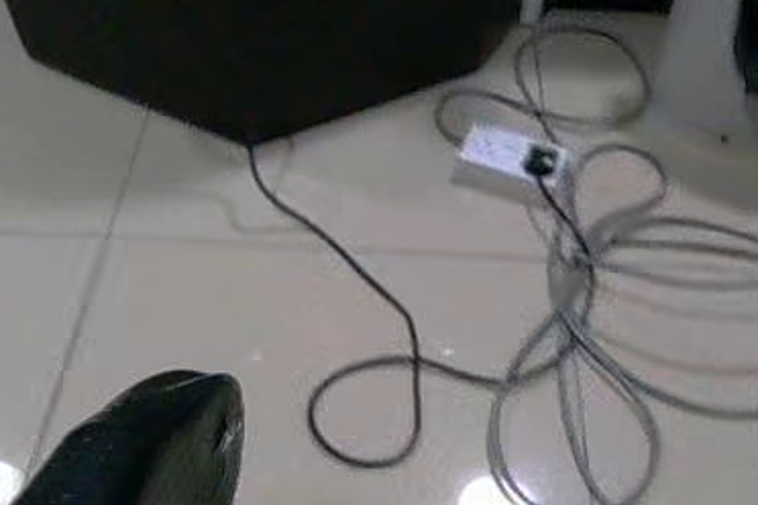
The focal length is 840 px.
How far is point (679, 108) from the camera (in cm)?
119.1
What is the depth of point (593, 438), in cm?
88.6
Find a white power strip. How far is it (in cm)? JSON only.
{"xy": [506, 163], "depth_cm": 107.9}
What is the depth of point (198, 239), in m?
1.007
